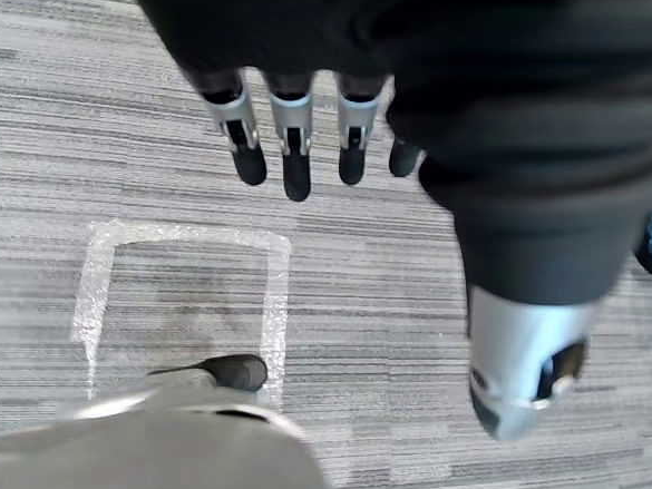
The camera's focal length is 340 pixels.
<question>What distance is the spot at pixel (646, 473) from the camera at?
Options: 65.0 centimeters | 190.0 centimeters | 38.0 centimeters | 111.1 centimeters</question>
<answer>65.0 centimeters</answer>
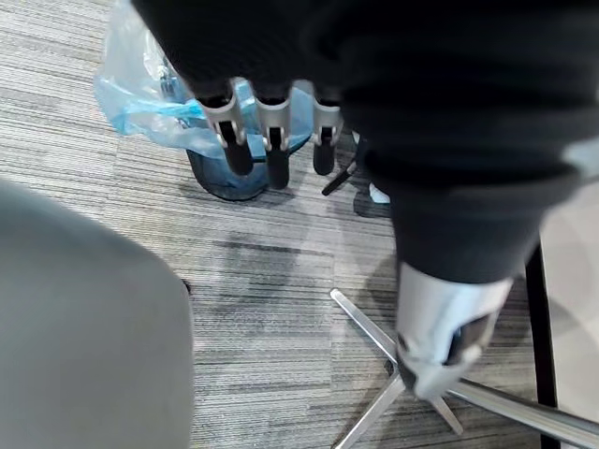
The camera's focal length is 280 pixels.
<question>What distance is the spot at pixel (485, 407) from the camera at?
Options: 113.7 centimeters | 43.3 centimeters | 184.1 centimeters | 70.2 centimeters</question>
<answer>43.3 centimeters</answer>
